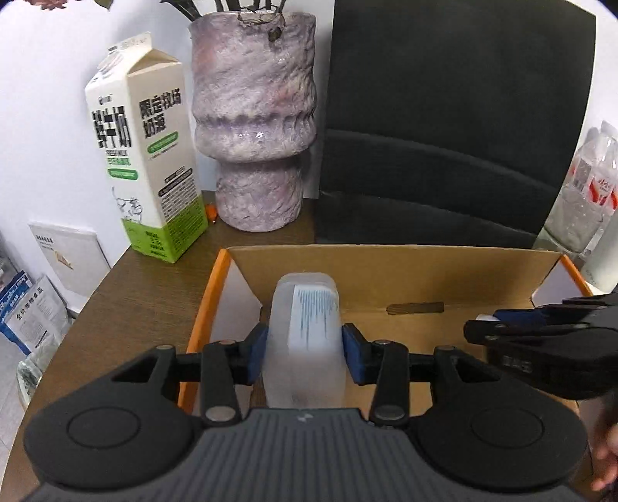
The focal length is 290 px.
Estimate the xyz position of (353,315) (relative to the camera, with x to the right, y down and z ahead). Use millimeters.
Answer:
(40, 49, 243)

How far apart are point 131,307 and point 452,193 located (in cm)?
33.2

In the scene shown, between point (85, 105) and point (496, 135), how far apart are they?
0.626m

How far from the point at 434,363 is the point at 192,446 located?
80mm

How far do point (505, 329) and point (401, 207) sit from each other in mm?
163

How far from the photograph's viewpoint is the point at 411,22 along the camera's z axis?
0.165 metres

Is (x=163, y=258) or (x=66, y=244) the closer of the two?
(x=163, y=258)

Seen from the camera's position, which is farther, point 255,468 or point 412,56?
point 412,56

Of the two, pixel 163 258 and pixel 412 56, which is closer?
pixel 412 56

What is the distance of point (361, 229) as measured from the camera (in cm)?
30.0

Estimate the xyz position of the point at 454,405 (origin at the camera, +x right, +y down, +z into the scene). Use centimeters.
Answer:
(3.6, 3.6, 5.7)

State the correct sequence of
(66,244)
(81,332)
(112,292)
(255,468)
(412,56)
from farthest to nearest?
(66,244) > (112,292) > (81,332) > (412,56) > (255,468)

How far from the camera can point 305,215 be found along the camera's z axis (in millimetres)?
351

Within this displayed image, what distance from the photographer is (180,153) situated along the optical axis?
250mm

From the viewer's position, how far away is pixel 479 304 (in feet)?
0.817

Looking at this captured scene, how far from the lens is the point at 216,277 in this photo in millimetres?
180

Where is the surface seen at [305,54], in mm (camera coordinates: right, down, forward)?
(-1, -183, 212)

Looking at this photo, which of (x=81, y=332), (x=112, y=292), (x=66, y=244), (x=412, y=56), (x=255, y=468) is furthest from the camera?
(x=66, y=244)

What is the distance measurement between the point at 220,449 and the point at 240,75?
0.827 feet

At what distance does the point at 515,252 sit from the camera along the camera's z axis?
0.701ft

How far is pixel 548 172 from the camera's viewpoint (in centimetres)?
20.0

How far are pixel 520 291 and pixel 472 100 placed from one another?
0.200m

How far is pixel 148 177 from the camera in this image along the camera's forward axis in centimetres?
22.1
